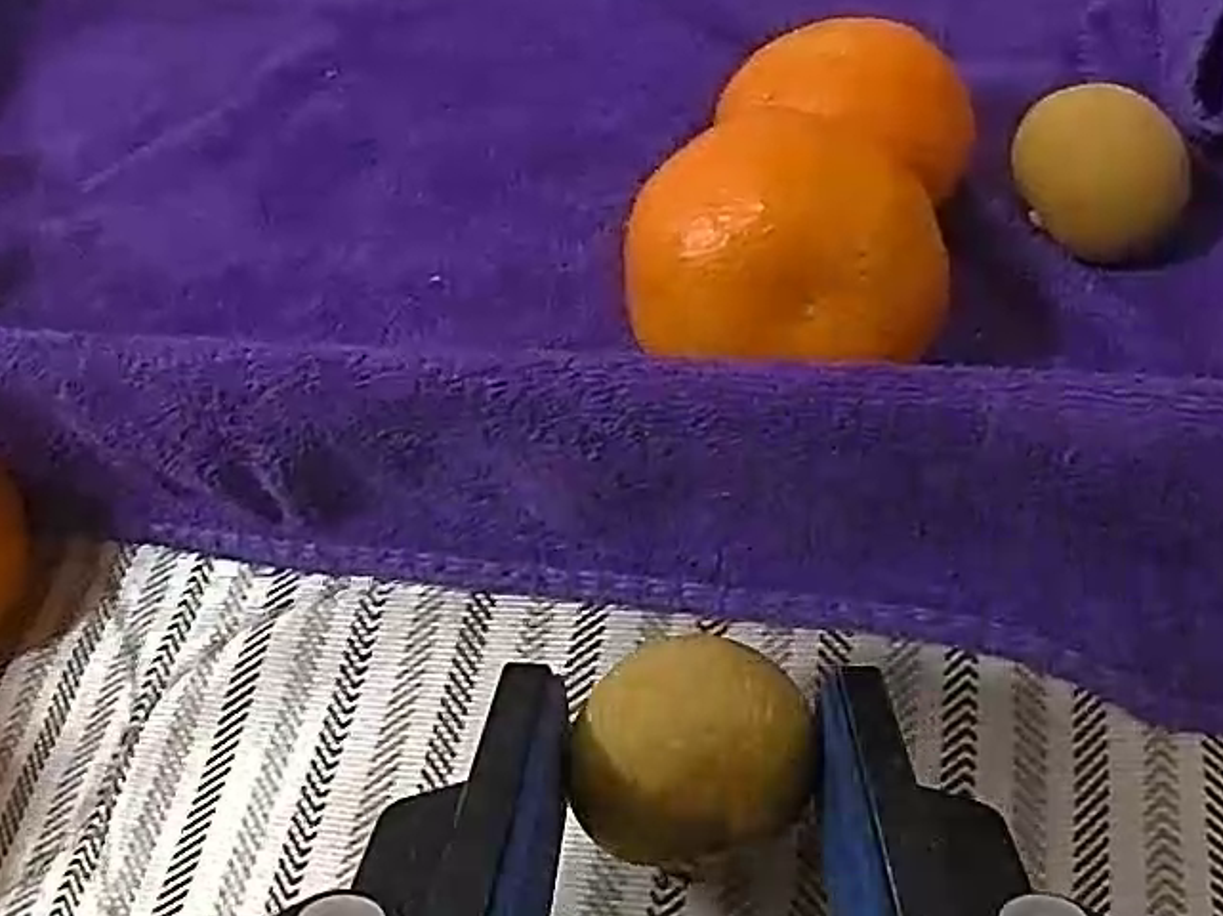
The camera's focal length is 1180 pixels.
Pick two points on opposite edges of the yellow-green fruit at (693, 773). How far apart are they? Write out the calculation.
Actual size ≈ 2.4 cm
Edges: (693, 632), (693, 867)
Size in pixels = 867 - 632 = 235 px
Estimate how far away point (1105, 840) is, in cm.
12.1
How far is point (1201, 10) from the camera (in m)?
0.178
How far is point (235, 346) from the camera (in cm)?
14.1
